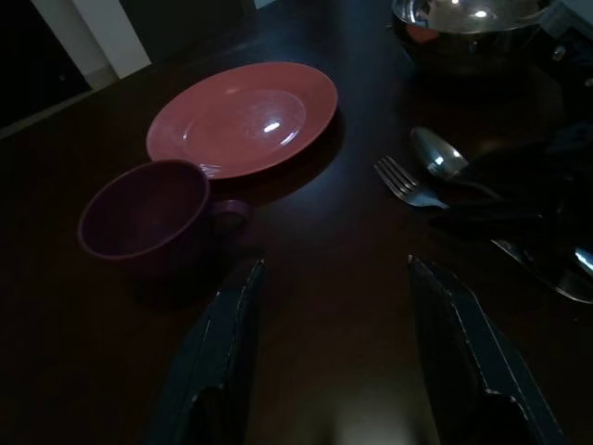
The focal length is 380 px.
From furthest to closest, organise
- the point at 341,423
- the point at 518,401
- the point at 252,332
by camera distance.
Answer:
the point at 341,423
the point at 252,332
the point at 518,401

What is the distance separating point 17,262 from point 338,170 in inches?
12.33

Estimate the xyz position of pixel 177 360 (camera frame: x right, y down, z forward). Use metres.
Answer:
(-0.023, 0.026, 0.070)

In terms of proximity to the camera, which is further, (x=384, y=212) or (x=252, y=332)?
(x=384, y=212)

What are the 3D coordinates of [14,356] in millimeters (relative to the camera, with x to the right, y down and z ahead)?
(-218, 101, 284)

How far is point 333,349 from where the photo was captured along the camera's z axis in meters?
0.244

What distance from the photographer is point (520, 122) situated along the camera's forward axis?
1.154ft

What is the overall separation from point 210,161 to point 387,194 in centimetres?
18.8

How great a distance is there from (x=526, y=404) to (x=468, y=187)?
0.269 m

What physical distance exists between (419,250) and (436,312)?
20.2cm

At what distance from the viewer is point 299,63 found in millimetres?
511

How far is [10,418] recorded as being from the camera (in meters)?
0.252

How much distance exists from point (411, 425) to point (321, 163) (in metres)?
0.234

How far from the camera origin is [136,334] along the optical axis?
0.906 feet

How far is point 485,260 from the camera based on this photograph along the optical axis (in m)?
0.267

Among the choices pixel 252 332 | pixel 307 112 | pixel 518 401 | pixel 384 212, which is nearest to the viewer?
pixel 518 401

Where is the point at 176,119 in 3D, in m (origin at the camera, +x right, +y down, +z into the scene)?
(-0.150, -0.124, 0.450)

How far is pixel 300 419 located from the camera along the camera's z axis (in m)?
0.221

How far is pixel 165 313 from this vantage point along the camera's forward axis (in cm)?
28.3

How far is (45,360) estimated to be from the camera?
0.905 feet

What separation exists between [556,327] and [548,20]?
0.578 feet

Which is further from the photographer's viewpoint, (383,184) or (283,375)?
(383,184)

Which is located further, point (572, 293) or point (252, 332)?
point (572, 293)
